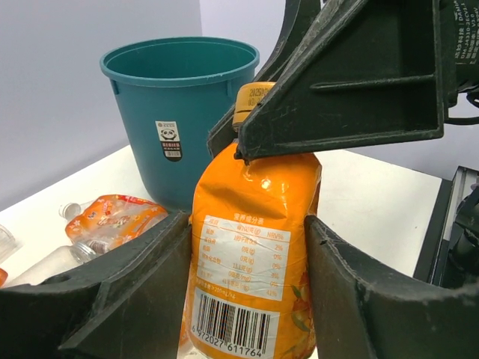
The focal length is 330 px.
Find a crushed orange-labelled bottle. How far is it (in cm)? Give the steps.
Pixel: (247, 313)
Opposite edges: (193, 249), (306, 253)
Apparent size = √((306 − 193)² + (253 − 249)²) = 113 px
Actual size ≈ 4.5 cm
Distance from the camera = focal length × actual size ÷ apparent size = 330 × 4.5 ÷ 113 = 13.1 cm
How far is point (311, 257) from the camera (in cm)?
12.5
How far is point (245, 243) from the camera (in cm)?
12.0
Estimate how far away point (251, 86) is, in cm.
14.6
